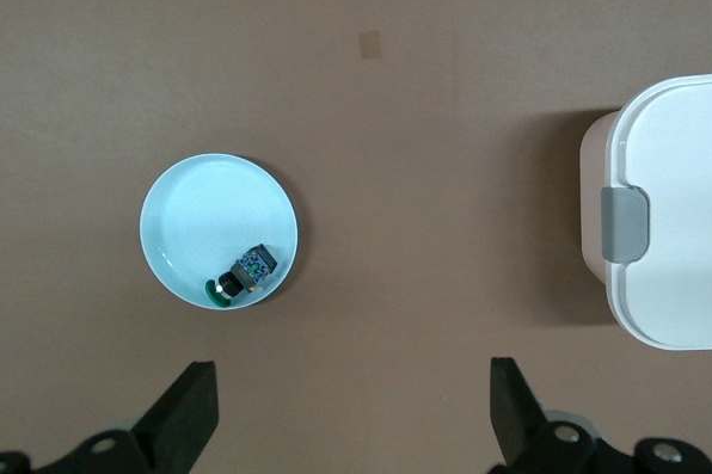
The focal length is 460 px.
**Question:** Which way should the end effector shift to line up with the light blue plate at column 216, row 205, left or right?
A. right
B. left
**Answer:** B

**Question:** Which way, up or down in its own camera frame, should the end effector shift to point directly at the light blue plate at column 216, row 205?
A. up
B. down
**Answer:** A

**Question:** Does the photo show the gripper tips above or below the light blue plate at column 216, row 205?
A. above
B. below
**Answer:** B

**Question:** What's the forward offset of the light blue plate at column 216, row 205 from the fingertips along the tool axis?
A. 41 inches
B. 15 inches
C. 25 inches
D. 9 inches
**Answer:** B

